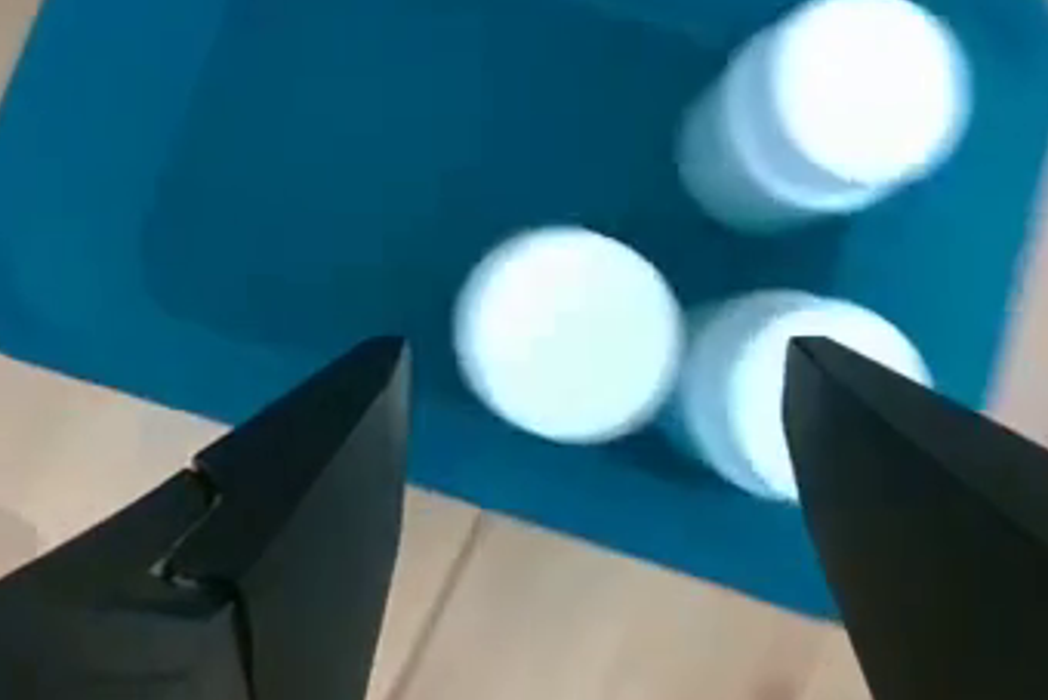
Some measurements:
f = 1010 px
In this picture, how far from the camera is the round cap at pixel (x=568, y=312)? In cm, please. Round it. roughly 17 centimeters
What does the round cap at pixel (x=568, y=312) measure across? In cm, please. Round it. roughly 4 centimeters
